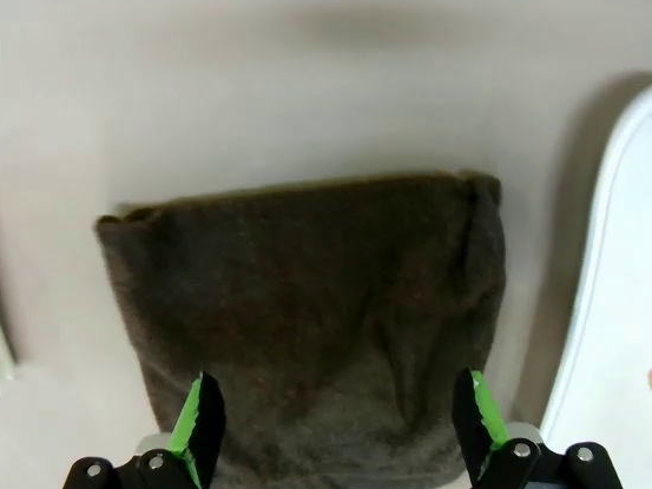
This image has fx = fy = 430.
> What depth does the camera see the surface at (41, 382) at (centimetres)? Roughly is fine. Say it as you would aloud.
twenty centimetres
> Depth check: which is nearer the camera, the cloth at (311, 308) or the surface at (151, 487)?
the surface at (151, 487)
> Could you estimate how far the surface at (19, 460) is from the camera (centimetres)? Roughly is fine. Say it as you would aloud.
twenty-three centimetres
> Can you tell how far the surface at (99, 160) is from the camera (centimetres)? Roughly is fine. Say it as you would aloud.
sixteen centimetres
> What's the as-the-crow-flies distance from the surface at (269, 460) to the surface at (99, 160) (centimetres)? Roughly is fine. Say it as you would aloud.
fifteen centimetres
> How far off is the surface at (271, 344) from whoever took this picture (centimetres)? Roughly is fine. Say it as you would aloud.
seventeen centimetres
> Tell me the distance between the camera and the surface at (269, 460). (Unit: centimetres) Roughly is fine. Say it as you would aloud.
eighteen centimetres
